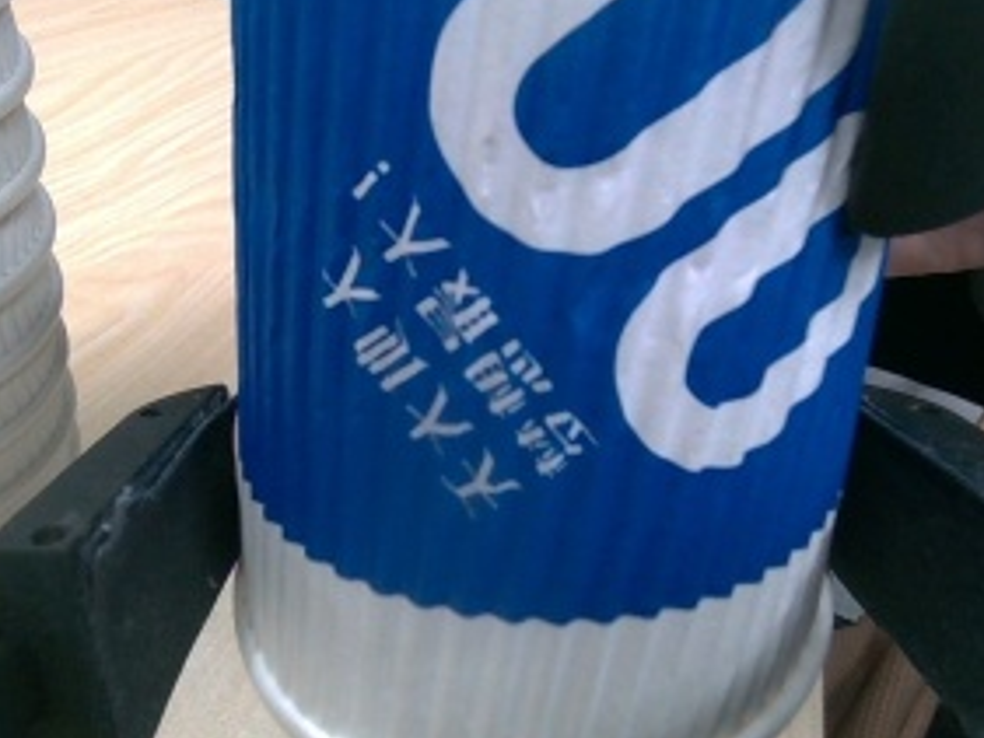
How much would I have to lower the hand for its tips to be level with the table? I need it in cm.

8.9cm.

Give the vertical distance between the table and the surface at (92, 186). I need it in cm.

0.0cm.

